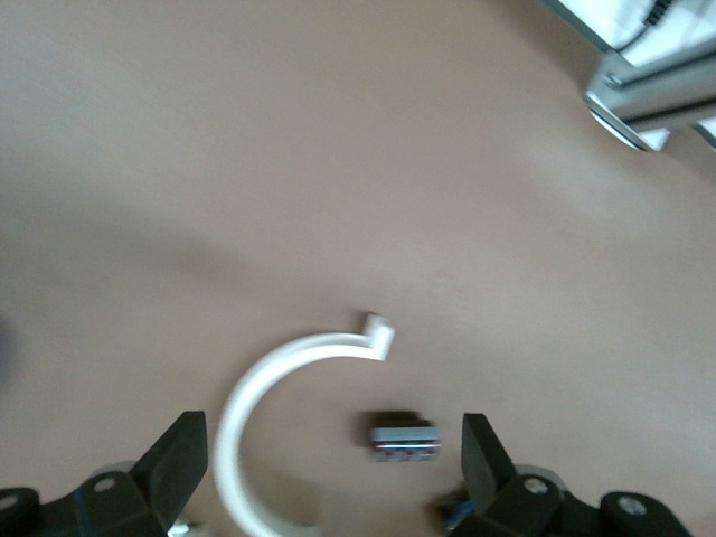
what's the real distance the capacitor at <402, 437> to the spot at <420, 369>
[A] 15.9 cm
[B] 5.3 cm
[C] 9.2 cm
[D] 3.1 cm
B
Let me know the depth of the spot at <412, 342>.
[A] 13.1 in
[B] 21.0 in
A
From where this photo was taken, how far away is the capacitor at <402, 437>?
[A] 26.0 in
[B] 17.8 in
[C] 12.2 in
C
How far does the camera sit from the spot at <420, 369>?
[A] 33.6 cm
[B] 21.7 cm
A
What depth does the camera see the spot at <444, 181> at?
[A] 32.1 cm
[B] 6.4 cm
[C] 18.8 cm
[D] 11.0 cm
A
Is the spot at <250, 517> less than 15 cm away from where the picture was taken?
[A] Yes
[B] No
B
